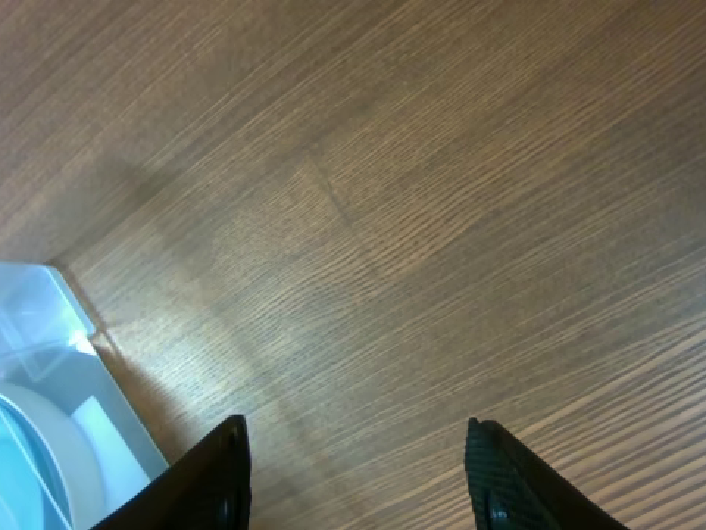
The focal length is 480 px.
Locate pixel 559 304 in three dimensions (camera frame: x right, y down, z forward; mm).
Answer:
(122, 23, 277)

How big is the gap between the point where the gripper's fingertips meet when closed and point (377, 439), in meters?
0.230

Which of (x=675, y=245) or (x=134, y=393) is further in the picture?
(x=134, y=393)

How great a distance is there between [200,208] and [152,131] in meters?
0.070

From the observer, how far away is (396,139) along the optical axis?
302 millimetres

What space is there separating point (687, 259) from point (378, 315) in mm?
181

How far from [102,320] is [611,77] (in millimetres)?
385

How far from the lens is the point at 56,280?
0.375m

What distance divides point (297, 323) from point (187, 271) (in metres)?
0.092

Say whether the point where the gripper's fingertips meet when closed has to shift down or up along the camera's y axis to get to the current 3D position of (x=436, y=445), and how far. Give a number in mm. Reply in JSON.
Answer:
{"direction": "down", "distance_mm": 79}

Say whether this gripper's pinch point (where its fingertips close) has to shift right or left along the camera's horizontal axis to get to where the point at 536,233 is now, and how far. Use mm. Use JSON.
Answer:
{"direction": "right", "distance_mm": 106}

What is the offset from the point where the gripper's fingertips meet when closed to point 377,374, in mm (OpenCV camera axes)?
(13, 37, 215)

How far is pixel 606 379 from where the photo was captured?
0.271 meters

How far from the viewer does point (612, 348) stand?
0.269m

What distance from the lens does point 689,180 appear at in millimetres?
256

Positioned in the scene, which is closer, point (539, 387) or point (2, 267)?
point (539, 387)

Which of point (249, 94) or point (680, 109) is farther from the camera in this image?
point (249, 94)

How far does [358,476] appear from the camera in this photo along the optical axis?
31.5 cm

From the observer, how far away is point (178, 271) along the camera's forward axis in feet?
1.147

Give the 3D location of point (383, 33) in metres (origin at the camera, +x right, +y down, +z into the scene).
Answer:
(0.019, -0.148, 0.303)

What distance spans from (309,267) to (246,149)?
93 mm

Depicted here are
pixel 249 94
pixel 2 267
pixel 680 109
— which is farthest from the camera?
pixel 2 267

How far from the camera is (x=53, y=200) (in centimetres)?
38.0

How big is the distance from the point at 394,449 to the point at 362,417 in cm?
2.9

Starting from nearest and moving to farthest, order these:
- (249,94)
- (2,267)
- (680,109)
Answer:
(680,109) → (249,94) → (2,267)

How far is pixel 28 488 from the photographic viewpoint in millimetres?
263

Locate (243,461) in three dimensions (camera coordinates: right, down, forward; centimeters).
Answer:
(-2.1, 3.7, 9.1)
